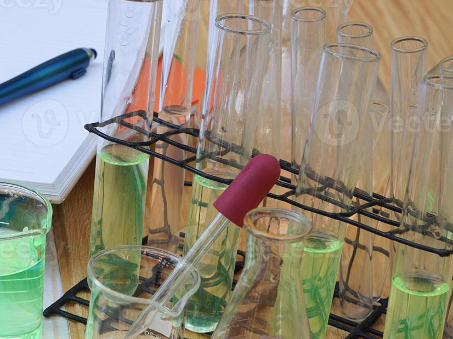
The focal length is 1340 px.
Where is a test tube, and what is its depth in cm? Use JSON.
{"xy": [225, 151], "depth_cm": 59.2}
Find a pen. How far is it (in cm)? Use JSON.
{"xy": [2, 93], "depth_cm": 73.2}
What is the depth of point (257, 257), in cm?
53.4
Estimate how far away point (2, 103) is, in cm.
73.5
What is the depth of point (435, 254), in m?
0.554
